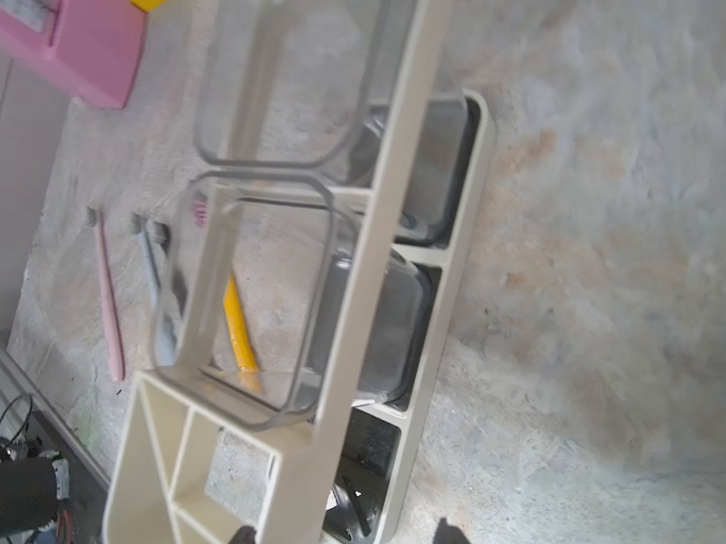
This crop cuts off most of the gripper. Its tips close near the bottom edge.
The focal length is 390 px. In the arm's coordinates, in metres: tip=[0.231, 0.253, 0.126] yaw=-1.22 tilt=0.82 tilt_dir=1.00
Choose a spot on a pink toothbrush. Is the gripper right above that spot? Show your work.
Pink toothbrush: pixel (109, 318)
Where the gripper would land: (473, 467)
Error right in the picture ≈ -0.348 m
Error up in the picture ≈ 0.096 m
Picture right, in the arm's axes = (cos(yaw), sin(yaw)) = (cos(-1.22), sin(-1.22)) = (0.344, -0.939)
Picture up, in the arm's axes = (-sin(yaw), cos(yaw)) = (0.939, 0.344)
Move = error right × picture right + error up × picture up = -0.348 × (0.344, -0.939) + 0.096 × (0.939, 0.344) = (-0.030, 0.360) m
Goal = tip + move = (0.231, 0.253) + (-0.030, 0.360) = (0.201, 0.613) m
Distance to move = √((-0.030)² + 0.360²) = 0.361 m
Lined up (within 0.02 m)? 0.361 ≥ 0.02, so no
